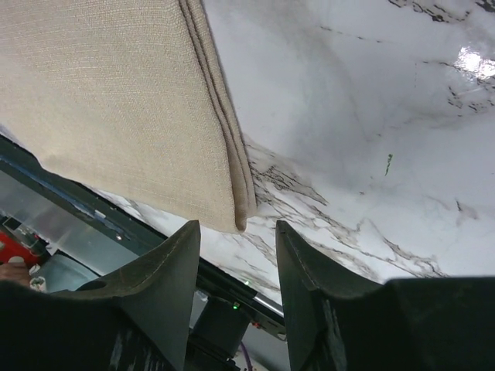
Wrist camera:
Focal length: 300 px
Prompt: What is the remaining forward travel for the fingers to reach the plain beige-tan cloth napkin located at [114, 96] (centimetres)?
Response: 8.7 cm

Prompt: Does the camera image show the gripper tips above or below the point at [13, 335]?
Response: above

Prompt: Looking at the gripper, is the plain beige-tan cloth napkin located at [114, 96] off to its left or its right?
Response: left

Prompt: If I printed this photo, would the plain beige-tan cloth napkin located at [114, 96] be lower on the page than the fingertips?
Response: no

